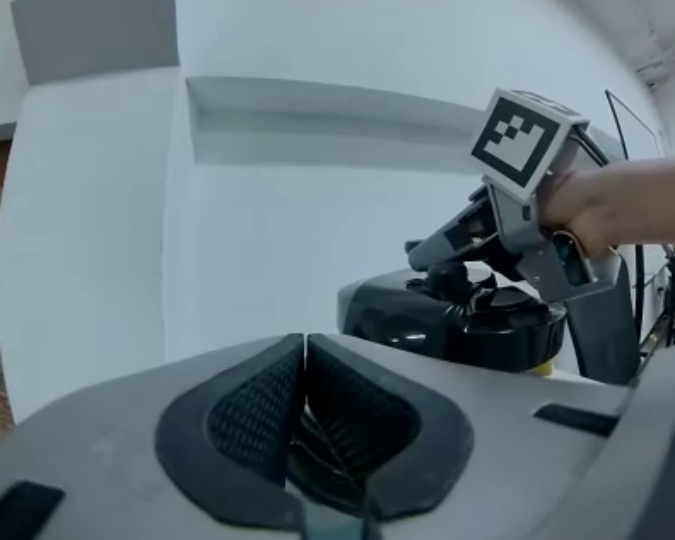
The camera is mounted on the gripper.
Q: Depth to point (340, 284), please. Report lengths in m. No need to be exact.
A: Estimated at 0.68 m.
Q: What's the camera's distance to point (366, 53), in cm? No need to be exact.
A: It's roughly 49 cm from the lens.
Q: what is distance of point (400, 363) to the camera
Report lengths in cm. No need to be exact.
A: About 9 cm.
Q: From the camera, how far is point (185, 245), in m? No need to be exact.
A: Its depth is about 0.50 m.
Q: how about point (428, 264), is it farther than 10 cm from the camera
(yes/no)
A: Yes
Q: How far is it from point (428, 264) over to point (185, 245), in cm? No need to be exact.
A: Somewhere around 49 cm.
